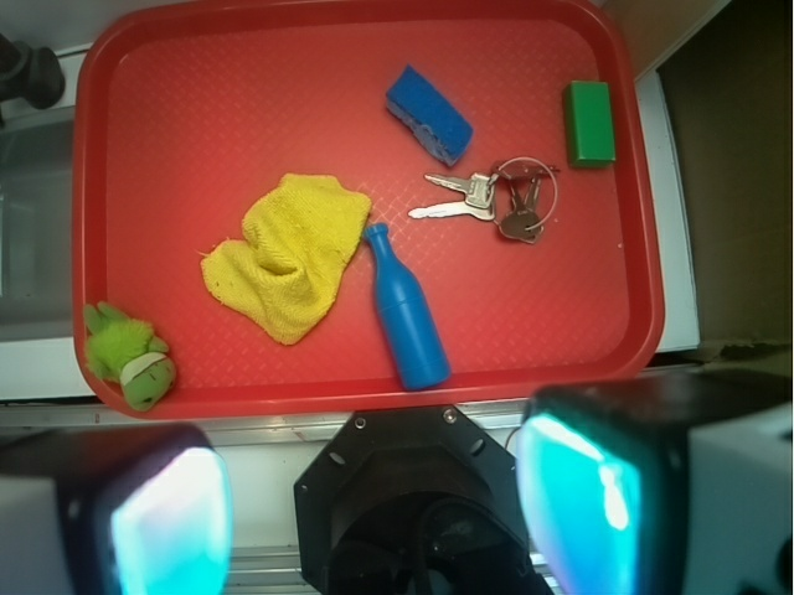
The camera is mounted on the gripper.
the blue bottle len:
4.3 in.
length of the crumpled yellow cloth:
4.3 in.
more distant: the green block or the green animal:
The green block.
real distance the green block at (589, 122) to the red tray at (584, 335):
6.1 in.
the blue bottle est. width:
1.2 in.
